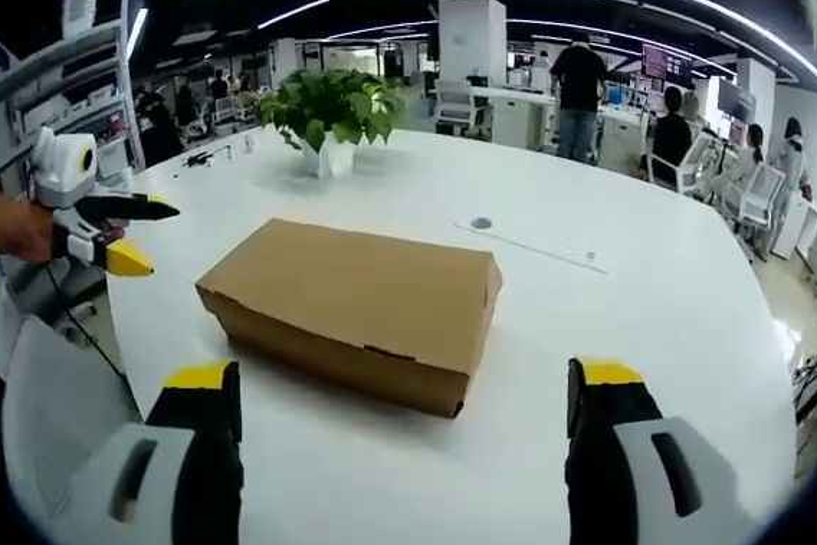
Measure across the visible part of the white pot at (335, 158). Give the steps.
Real span ≈ 14.6 cm
Edge pixels: (305, 161), (355, 148)
Span in pixels = √((355 − 305)² + (161 − 148)²) = 52 px
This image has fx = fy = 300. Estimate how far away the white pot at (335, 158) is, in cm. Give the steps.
Distance = focal length × real span / span in pixels = 300 × 14.6 / 52 = 84.2 cm
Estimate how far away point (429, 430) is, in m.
0.233
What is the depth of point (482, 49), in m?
4.642
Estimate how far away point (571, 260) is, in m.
0.436
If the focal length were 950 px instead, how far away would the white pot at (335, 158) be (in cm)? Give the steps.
Distance = focal length × real span / span in pixels = 950 × 14.6 / 52 = 266.7 cm
